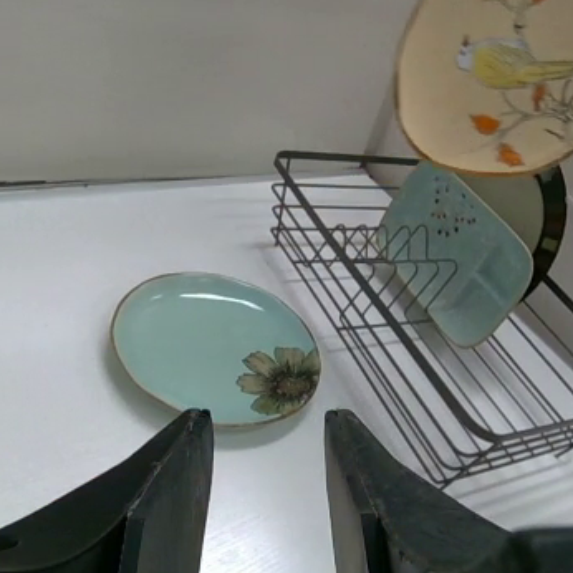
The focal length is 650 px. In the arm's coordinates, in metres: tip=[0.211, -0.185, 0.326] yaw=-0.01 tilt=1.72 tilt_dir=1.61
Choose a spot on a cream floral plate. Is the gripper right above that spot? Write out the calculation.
Cream floral plate: at (515, 24)
Spot straight below the gripper: below the picture
Error right in the picture ≈ 0.169 m
Error up in the picture ≈ 0.408 m
Picture right, in the arm's axes = (cos(yaw), sin(yaw)) = (cos(-0.01), sin(-0.01)) = (1.000, -0.010)
Picture up, in the arm's axes = (-sin(yaw), cos(yaw)) = (0.010, 1.000)
Move = error right · picture right + error up · picture up = 0.169 · (1.000, -0.010) + 0.408 · (0.010, 1.000) = (0.173, 0.406) m
New position = tip + move = (0.211, -0.185) + (0.173, 0.406) = (0.384, 0.221) m
Distance to move = √(0.173² + 0.406²) = 0.441 m
Lined up (within 0.02 m)? 0.441 ≥ 0.02, so no
